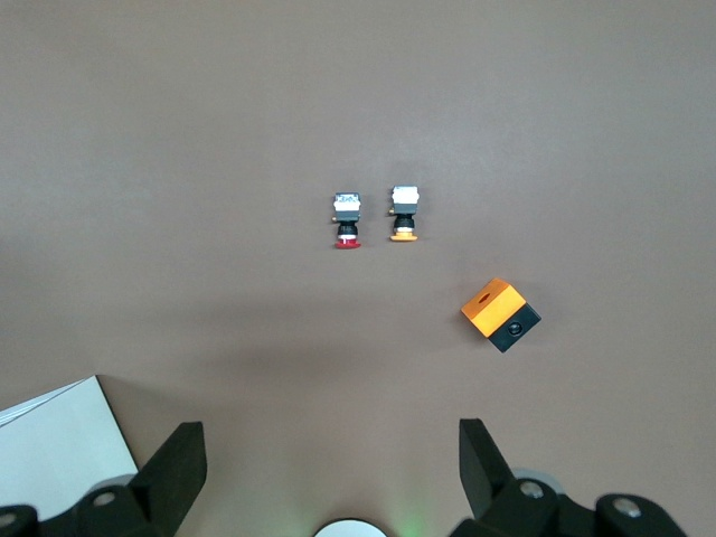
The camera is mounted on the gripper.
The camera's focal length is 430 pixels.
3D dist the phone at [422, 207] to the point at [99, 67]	Phone not visible
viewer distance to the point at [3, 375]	0.69 metres
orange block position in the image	[500, 316]
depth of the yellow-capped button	0.62 metres
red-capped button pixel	[347, 218]
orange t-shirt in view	False
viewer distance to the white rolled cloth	Not in the image
